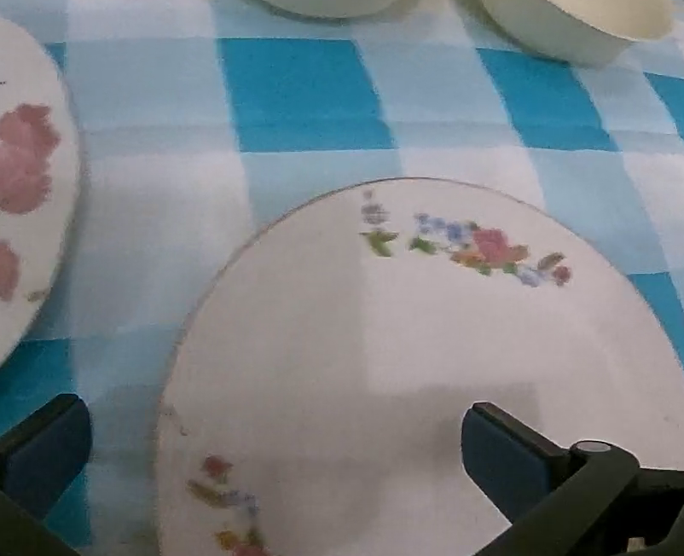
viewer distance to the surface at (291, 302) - 6.7 inches
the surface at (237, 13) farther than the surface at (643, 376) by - 1.3 inches
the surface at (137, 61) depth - 8.1 inches
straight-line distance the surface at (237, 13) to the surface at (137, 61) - 1.9 inches
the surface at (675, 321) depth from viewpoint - 9.0 inches
